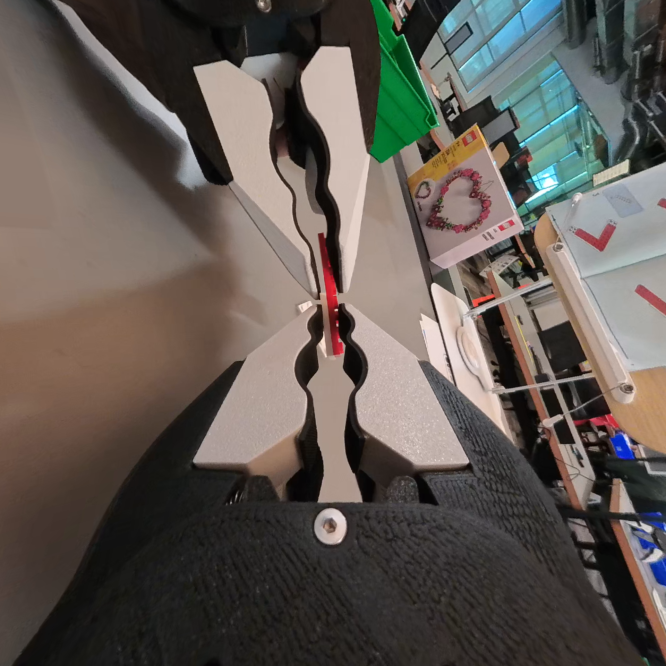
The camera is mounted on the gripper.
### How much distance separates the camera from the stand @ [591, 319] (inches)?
Around 13.4 inches.

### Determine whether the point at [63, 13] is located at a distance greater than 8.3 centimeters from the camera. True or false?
True.

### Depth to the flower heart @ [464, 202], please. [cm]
Around 47.4 centimeters.

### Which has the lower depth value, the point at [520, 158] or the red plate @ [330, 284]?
The red plate @ [330, 284].

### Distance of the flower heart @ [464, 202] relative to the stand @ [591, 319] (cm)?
Around 26.2 centimeters.

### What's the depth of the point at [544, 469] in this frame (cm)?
Around 134.4 centimeters.

